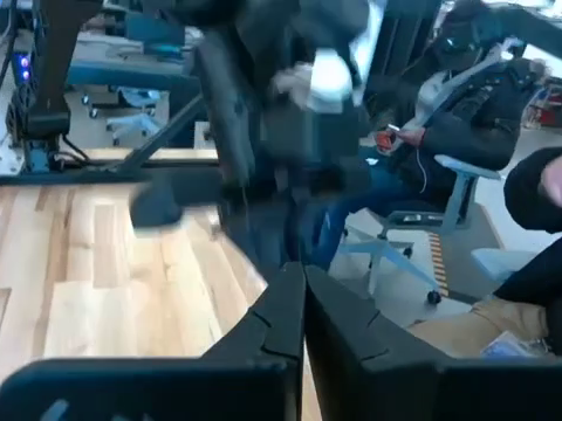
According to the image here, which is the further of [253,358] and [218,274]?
[218,274]

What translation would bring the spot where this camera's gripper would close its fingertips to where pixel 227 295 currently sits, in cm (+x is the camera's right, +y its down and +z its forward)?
(-8.1, 9.8, 41.5)

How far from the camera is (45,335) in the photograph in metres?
0.397

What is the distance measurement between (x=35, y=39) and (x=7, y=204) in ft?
0.875

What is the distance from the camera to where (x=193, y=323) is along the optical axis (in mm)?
465

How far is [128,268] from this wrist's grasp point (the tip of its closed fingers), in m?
0.471

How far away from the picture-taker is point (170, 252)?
1.912 feet

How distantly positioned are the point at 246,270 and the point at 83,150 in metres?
0.438

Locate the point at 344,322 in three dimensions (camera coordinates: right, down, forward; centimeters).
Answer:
(1.2, 2.1, 7.1)

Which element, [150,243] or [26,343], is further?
[150,243]

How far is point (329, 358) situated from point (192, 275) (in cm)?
49.1

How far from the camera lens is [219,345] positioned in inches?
2.42

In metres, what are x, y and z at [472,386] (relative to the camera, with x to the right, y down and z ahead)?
(0.018, 0.017, 0.036)

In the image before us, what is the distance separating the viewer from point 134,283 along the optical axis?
1.636ft

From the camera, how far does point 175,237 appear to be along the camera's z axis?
0.620m

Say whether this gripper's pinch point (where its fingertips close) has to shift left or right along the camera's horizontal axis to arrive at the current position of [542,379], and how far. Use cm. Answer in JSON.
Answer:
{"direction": "right", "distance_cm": 1.8}

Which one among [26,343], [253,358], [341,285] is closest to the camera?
[253,358]

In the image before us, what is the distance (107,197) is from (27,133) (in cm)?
15.9

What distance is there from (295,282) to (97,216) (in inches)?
23.74

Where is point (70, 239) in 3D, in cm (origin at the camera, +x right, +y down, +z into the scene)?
(-31.0, 4.2, 54.6)

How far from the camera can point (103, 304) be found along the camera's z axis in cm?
45.6

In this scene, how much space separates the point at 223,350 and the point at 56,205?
0.661m

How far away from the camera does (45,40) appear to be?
0.455m

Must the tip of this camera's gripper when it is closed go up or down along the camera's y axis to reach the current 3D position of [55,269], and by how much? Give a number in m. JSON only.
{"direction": "down", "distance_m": 0.057}

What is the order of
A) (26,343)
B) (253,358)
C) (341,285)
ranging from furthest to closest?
(26,343) > (341,285) > (253,358)

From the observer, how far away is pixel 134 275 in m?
0.512
